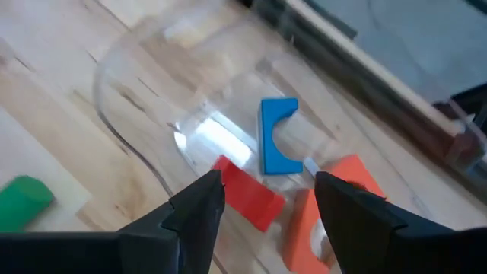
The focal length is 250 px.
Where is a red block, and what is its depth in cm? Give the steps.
Location: (247, 193)
Endpoints: (233, 208), (254, 178)
Span in pixels = sqrt((254 - 233)^2 + (208 - 178)^2) = 37 px
Real span ≈ 2.8 cm
Depth = focal length * real span / span in pixels = 250 * 2.8 / 37 = 18.9 cm
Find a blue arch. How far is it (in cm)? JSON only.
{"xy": [269, 144], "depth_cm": 19.6}
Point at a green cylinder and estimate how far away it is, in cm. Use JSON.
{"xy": [24, 193], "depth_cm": 18.4}
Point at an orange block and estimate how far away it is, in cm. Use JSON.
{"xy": [303, 228], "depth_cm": 18.2}
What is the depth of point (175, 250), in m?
0.061
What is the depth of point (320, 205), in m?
0.101
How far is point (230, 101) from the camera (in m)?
0.234
